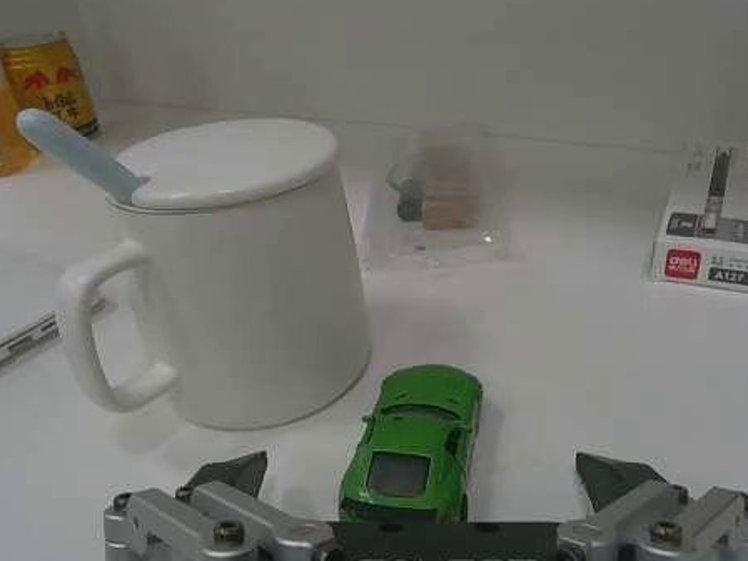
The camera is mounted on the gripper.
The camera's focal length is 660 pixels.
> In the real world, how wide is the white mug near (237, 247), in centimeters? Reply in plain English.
From the image, the width of the white mug near (237, 247) is estimated at 10.5 cm.
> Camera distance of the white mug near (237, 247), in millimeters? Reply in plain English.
The estimated depth of the white mug near (237, 247) from the camera is 212 mm.
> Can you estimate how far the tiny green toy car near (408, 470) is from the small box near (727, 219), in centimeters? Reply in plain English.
The tiny green toy car near (408, 470) lies at a distance from the small box near (727, 219) of about 22.0 cm.
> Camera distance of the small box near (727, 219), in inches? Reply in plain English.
Measured from the camera, the small box near (727, 219) is 12.5 in away.
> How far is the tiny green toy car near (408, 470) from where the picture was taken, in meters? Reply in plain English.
The tiny green toy car near (408, 470) lies at roughly 0.197 m from the camera.
